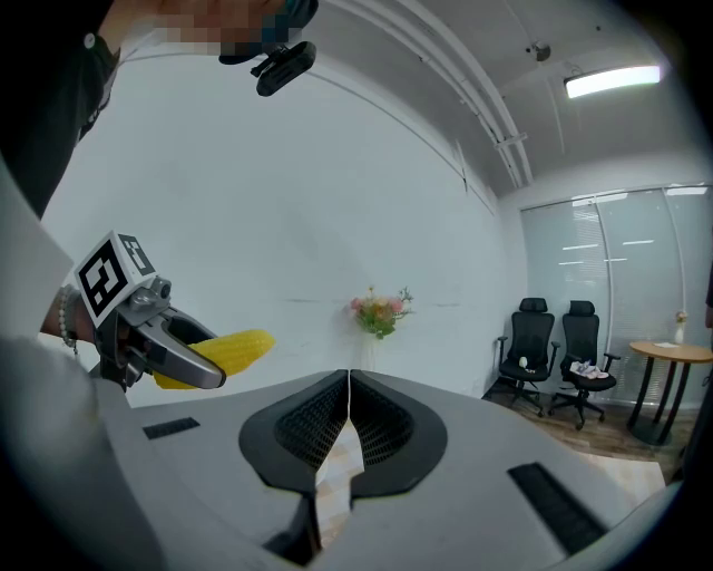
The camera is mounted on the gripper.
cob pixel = (228, 350)
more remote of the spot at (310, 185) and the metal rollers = no metal rollers in view
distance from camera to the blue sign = can't see any blue sign
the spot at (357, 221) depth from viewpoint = 58.7 centimetres
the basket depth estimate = basket not found
